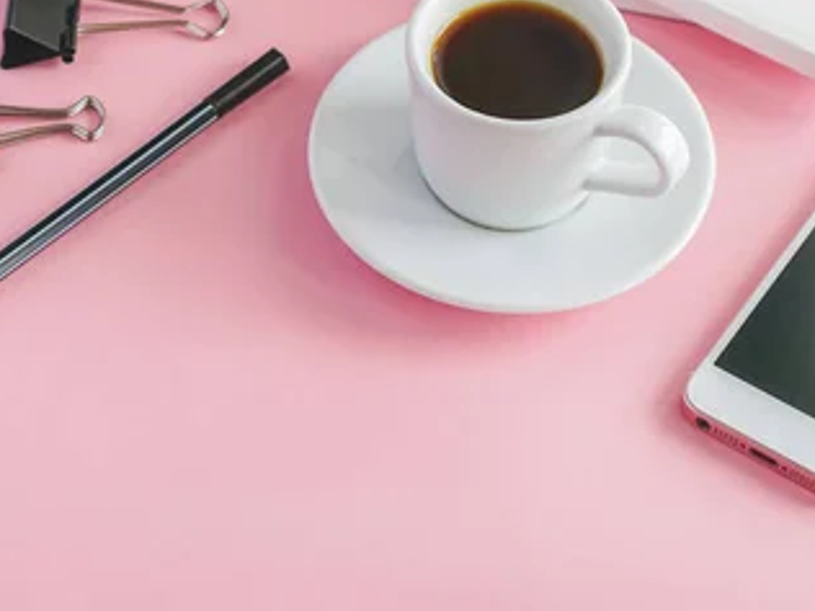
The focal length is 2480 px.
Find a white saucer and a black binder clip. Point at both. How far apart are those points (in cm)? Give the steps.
White saucer: at (470, 251), depth: about 77.8 cm
Black binder clip: at (63, 3), depth: about 85.1 cm
Offset in the image plane: about 15.7 cm
Depth offset = 85.1 - 77.8 = 7.3 cm
Distance = sqrt(offset in the image plane^2 + depth offset^2) = sqrt(15.7^2 + 7.3^2) = 17.3 cm
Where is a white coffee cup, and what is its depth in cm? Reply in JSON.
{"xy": [542, 145], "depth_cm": 74.5}
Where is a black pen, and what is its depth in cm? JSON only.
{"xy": [109, 184], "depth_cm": 80.7}
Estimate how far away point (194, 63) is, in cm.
84.8
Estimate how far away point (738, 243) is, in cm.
79.7
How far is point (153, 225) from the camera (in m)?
0.806
